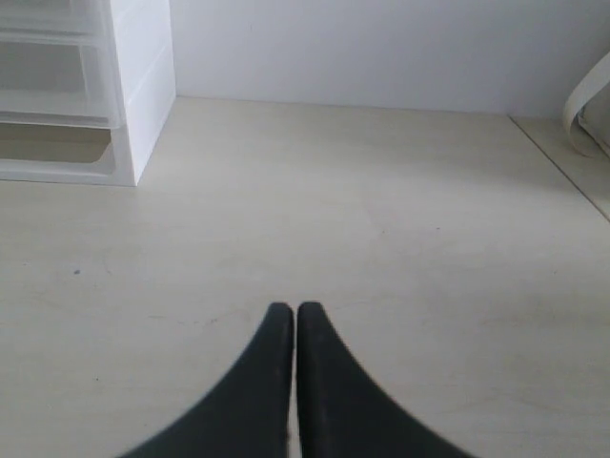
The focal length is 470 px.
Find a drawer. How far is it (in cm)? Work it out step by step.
Pixel: (60, 85)
Edge pixels: (57, 124), (61, 45)
Size in the image = √((61 - 57)² + (124 - 45)²) = 79 px
True size ≈ 7.2 cm
Depth = focal length · true size / size in the image = 470 · 7.2 / 79 = 42.8 cm
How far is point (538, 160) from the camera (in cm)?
57.3
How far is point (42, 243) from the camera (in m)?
0.388
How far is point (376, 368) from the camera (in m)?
0.309
